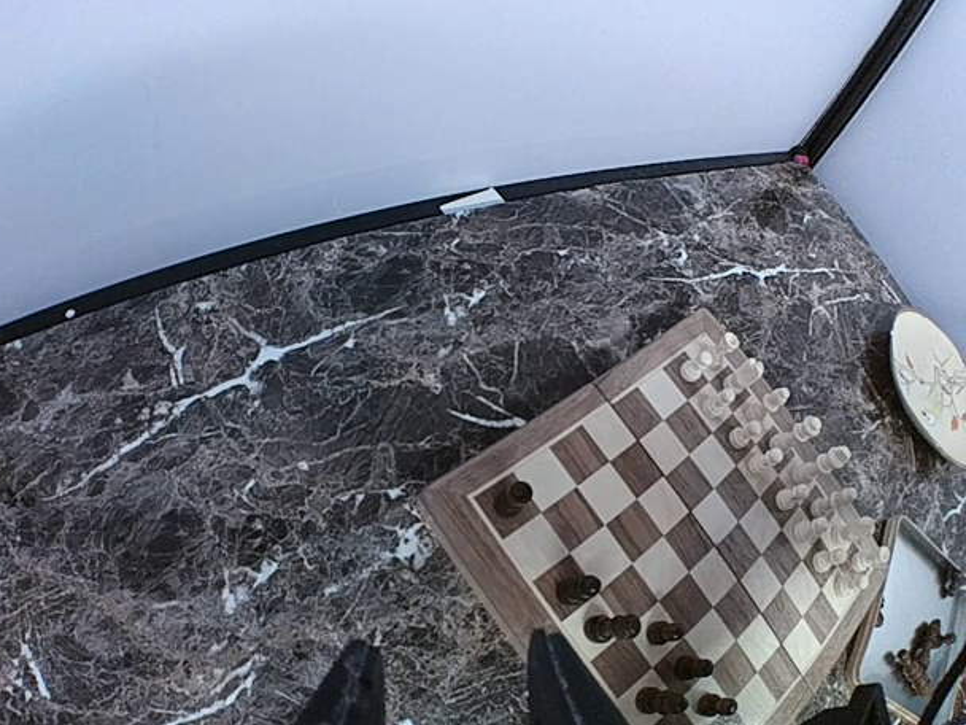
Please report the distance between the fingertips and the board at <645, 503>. 10.8 inches
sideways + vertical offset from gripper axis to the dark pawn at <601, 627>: right 3.4 inches, down 6.3 inches
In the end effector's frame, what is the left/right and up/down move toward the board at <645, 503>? right 5.0 inches, down 5.0 inches
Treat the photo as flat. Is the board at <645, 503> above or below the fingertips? above
